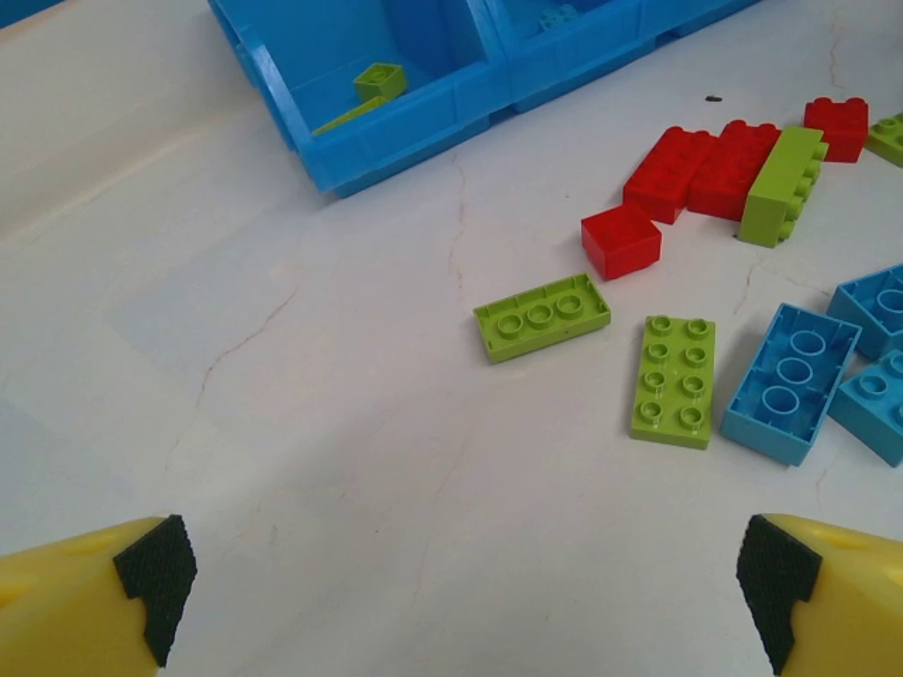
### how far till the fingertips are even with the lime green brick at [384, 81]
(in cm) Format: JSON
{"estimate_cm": 42.6}

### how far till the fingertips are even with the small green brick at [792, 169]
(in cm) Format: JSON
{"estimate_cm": 22.2}

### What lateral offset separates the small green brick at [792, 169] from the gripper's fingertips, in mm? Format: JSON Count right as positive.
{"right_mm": 170}

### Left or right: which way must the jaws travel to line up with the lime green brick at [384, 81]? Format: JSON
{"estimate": "left"}

